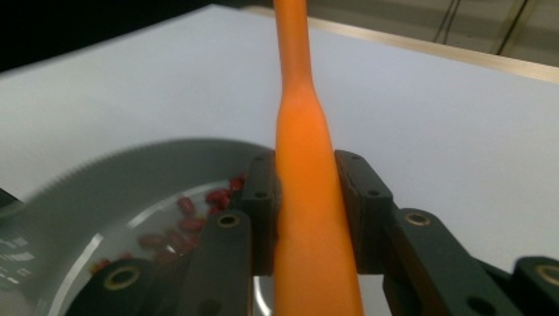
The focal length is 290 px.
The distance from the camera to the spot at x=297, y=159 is 10.1 cm.
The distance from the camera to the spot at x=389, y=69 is 31.2 cm.
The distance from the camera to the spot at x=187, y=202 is 17.9 cm.
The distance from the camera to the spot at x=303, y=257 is 7.5 cm.
